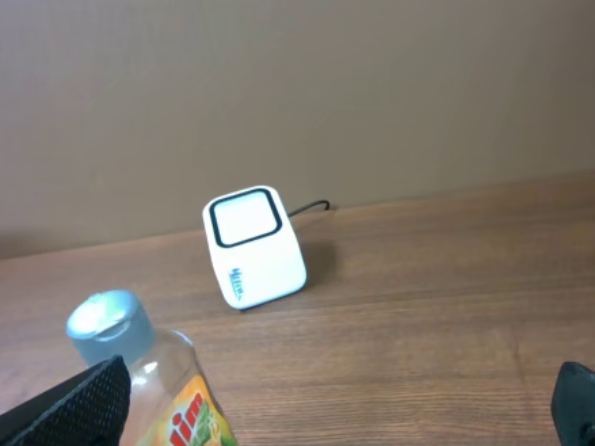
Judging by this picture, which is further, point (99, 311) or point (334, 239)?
point (334, 239)

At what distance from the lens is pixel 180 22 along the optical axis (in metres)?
0.565

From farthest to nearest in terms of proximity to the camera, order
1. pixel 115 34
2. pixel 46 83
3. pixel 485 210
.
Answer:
pixel 46 83 > pixel 115 34 > pixel 485 210

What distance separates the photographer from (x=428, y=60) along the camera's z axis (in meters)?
0.529

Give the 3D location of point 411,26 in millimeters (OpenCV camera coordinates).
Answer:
(138, -237, 515)

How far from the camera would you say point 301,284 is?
47.1cm

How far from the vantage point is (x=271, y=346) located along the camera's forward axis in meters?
0.406

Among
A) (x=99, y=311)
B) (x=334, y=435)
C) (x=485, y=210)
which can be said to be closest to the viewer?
(x=99, y=311)

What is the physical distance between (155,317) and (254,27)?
0.365 metres

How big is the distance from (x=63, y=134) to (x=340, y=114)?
1.337ft

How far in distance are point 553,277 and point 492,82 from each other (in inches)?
10.49

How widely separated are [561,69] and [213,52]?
0.437 m

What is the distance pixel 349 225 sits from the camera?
59.0cm

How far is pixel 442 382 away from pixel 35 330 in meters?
0.472

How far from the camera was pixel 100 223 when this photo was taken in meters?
0.736

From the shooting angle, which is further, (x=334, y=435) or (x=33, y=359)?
(x=33, y=359)

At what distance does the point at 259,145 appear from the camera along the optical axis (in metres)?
0.624

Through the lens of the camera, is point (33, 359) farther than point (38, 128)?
No

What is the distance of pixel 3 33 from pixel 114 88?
0.154 metres

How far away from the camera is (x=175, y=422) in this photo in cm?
21.4

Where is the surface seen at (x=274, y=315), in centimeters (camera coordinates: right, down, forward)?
(-2.2, 9.3, 44.9)

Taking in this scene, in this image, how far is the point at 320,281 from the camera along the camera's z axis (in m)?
0.482

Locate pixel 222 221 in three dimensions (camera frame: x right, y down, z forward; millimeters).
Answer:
(-80, -2, 495)
